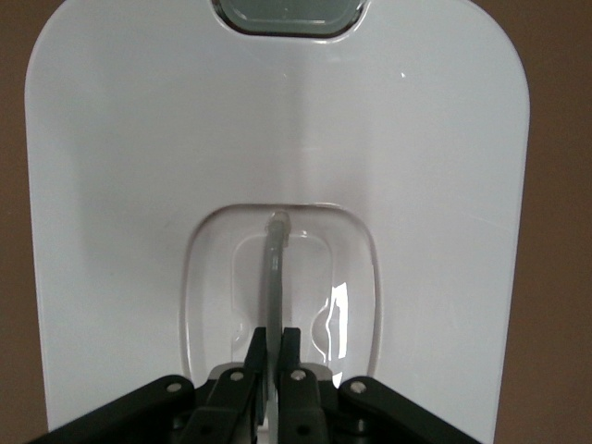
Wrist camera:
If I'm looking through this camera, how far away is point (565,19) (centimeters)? around 30 cm
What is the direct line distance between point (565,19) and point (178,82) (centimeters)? around 33 cm
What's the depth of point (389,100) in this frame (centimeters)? around 16 cm
